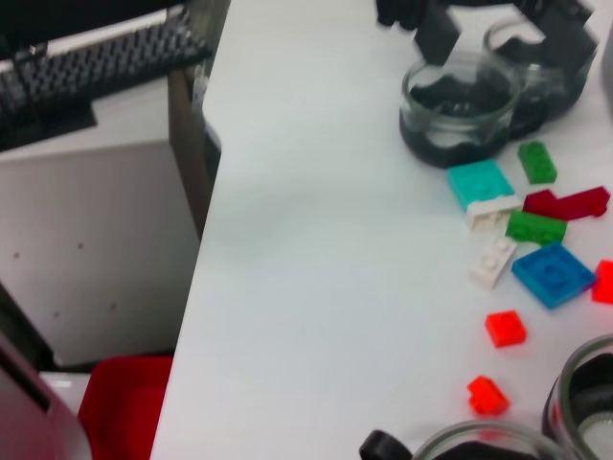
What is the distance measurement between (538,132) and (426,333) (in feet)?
0.629

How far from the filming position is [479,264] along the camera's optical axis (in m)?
0.335

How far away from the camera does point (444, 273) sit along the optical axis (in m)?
0.342

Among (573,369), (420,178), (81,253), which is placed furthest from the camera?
(81,253)

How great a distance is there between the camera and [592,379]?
0.881 feet

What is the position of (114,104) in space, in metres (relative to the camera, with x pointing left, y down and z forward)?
(0.283, -0.184, 0.835)

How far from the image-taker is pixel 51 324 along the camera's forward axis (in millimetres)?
1079

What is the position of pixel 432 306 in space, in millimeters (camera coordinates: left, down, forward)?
(-68, 41, 328)

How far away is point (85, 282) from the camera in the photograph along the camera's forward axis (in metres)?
0.995

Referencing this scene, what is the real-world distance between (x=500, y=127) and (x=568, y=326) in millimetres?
134

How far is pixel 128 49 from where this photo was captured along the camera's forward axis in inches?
34.38

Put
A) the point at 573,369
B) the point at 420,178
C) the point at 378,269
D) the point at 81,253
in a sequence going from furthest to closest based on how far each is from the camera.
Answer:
the point at 81,253, the point at 420,178, the point at 378,269, the point at 573,369

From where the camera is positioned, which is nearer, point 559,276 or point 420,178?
point 559,276

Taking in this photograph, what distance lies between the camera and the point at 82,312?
3.492 ft

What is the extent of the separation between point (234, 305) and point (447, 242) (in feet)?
0.443

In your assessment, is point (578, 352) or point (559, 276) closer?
point (578, 352)

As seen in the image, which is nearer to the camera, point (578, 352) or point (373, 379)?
point (578, 352)

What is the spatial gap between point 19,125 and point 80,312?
0.387 meters

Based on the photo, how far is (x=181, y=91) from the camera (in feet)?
2.986

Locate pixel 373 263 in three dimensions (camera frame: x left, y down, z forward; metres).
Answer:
(-0.037, 0.018, 0.351)

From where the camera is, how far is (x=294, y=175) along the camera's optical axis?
1.341ft

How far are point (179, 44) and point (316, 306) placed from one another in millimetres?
660

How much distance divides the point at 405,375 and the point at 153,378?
64.2cm
